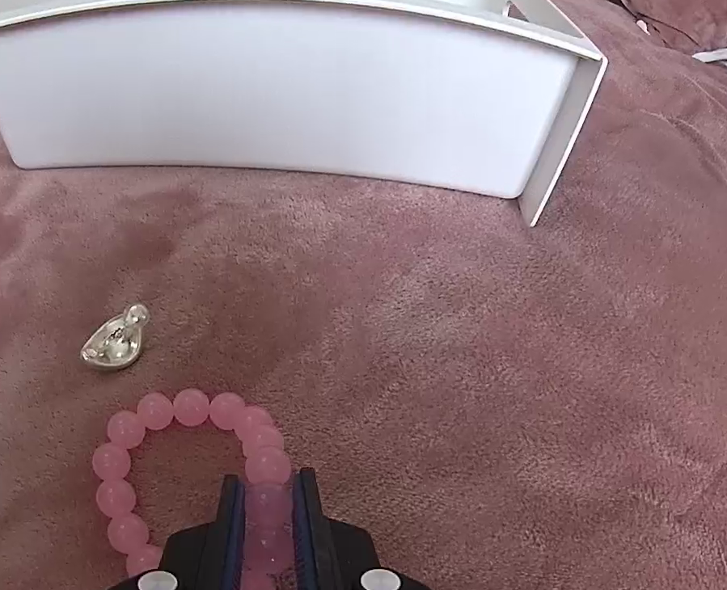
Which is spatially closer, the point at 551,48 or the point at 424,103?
the point at 551,48

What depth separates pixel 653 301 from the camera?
19.6cm

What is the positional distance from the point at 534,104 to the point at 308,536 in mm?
198

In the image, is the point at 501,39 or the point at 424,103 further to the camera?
the point at 424,103

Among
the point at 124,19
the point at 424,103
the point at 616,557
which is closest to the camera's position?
the point at 616,557

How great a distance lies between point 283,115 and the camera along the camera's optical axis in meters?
0.215

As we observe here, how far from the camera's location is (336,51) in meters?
0.187

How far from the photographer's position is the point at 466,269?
208 millimetres

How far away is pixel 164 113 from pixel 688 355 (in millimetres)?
252

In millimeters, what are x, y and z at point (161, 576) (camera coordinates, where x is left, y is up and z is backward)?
(33, -48, -70)

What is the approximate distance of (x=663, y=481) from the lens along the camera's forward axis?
13.4cm

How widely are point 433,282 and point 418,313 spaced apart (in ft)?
0.065

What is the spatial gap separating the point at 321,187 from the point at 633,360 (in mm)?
157

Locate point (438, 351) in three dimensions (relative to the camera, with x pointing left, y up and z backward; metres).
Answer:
(-0.027, -0.019, -0.174)

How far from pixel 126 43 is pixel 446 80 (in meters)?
0.135

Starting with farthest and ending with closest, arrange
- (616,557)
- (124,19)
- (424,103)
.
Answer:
(424,103) > (124,19) > (616,557)

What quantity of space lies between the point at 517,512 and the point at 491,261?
0.113 metres

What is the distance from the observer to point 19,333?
162mm

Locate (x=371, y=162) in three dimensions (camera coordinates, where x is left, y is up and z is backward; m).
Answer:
(-0.005, 0.065, -0.238)

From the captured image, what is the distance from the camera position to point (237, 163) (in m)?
0.237

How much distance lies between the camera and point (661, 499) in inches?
5.08

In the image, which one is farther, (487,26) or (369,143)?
(369,143)

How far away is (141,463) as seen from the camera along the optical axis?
135 mm
